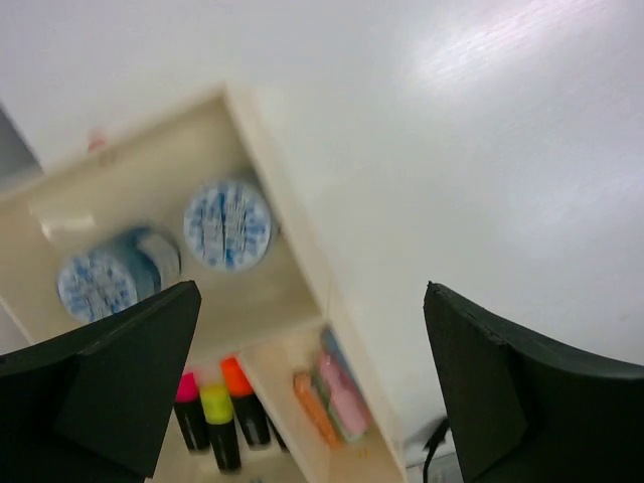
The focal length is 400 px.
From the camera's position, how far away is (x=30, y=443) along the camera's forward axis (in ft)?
0.222

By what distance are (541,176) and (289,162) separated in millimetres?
201

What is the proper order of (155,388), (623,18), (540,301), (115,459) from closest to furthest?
(115,459) < (155,388) < (623,18) < (540,301)

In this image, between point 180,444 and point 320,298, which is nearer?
point 320,298

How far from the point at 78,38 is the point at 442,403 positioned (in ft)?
1.446

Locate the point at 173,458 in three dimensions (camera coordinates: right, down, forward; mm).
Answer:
(-153, 217, 392)

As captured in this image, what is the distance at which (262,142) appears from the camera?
0.976ft

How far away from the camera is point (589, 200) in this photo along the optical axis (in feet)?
1.028

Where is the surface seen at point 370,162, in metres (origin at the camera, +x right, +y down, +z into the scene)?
(0.036, -0.063, 0.313)

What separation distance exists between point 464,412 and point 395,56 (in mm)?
258

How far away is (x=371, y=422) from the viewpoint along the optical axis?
38.7cm

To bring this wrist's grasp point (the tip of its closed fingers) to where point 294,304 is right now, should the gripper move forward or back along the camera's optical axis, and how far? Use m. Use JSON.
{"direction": "forward", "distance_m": 0.177}

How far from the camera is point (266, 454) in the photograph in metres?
0.405

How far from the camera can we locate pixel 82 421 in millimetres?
81

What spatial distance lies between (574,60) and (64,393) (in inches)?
13.74

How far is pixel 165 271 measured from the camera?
0.314 metres

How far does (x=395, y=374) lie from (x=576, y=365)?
0.324 meters

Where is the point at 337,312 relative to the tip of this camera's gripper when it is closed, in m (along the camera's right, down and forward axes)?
(0.016, 0.038, 0.165)

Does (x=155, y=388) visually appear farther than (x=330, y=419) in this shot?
No

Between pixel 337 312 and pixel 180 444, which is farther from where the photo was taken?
pixel 180 444

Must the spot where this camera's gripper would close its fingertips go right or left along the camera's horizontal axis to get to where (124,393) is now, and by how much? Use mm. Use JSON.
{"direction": "left", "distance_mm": 43}

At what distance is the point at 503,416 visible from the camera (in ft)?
0.274

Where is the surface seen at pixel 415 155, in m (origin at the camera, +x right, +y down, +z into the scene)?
(0.070, -0.068, 0.310)

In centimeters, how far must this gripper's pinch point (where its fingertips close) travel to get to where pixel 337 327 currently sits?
14.8

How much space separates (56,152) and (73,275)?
0.119m

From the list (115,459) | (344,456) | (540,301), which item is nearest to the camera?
(115,459)

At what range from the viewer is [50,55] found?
0.989 feet
